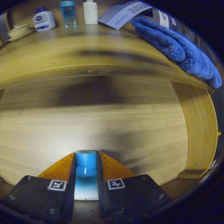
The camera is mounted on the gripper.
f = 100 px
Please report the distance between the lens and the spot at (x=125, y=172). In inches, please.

3.3 inches

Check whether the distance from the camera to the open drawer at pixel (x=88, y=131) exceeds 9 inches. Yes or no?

no

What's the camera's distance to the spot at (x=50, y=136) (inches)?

6.0 inches

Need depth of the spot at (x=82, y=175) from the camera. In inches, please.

3.9 inches

